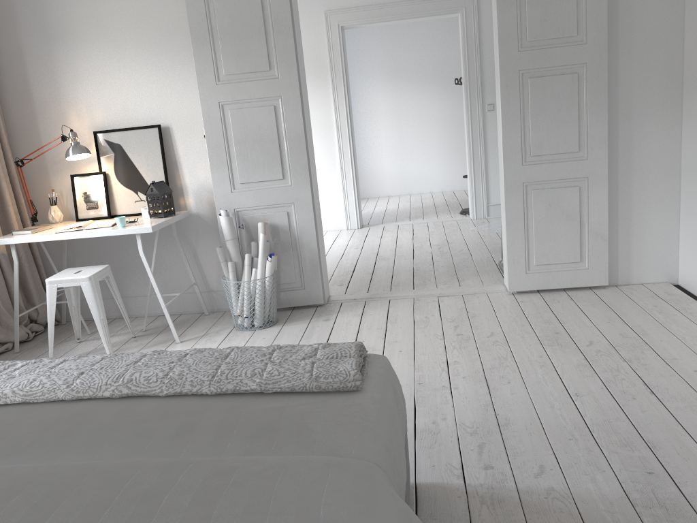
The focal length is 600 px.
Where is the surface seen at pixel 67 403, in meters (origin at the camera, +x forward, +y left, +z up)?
(1.78, 0.83, -0.42)

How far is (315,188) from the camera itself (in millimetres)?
4327

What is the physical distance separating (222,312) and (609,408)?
110 inches

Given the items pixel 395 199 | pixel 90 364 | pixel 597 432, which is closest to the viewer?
pixel 90 364

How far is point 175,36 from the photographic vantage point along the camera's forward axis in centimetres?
408

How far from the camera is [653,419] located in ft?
7.96

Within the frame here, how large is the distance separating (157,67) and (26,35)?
95 cm

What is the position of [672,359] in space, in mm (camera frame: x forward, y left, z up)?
(2940, -1580, -489)

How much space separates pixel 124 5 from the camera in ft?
13.3

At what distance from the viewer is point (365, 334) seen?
372cm

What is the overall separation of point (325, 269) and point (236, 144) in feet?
3.63

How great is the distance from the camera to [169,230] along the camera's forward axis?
4.41m

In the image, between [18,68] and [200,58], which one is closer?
[200,58]

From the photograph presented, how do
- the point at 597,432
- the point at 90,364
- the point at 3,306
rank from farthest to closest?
the point at 3,306, the point at 597,432, the point at 90,364

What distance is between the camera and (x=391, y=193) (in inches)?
393

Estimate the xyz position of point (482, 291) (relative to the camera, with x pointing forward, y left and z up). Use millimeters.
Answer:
(4341, -967, -228)

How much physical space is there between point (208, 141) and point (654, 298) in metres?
3.08

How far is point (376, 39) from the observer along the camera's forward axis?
9.45 m

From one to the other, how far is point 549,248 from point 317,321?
5.40 feet

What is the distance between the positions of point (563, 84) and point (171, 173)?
8.94 ft

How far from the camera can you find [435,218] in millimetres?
7475

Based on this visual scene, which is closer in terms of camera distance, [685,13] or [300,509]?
[300,509]

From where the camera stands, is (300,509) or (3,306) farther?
(3,306)
